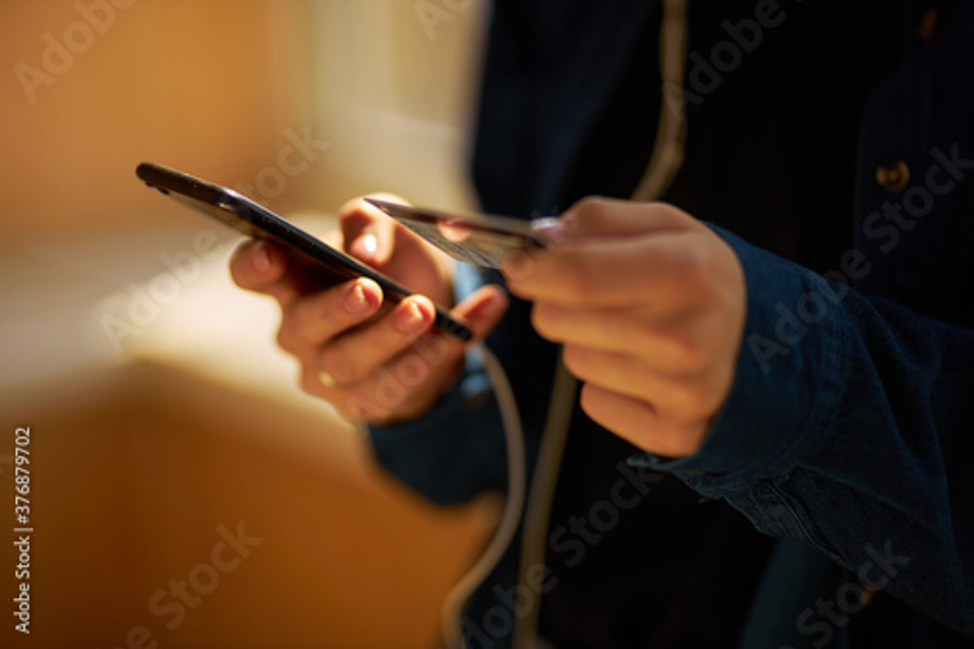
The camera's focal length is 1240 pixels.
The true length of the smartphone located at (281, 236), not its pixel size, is 15 centimetres.
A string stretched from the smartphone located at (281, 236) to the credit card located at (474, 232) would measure 11 centimetres.
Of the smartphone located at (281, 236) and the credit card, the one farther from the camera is the smartphone.
